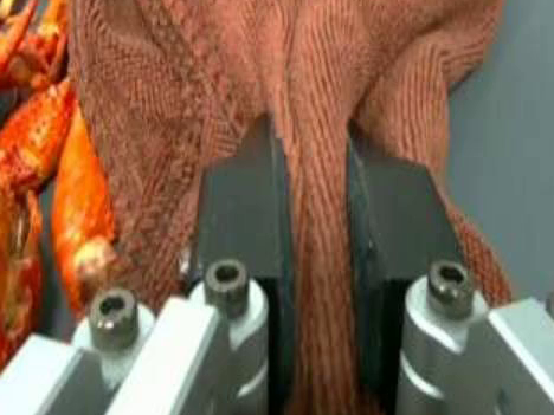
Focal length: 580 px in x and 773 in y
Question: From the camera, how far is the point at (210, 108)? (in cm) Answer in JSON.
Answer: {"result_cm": 13.6}

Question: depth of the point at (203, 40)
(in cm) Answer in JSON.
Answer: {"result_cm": 13.7}

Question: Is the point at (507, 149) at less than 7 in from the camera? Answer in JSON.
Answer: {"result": true}

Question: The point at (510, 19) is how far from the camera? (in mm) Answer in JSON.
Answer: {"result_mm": 159}

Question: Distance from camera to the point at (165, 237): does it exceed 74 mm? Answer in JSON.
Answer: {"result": true}

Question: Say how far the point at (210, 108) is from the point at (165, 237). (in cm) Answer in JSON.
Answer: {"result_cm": 2.5}

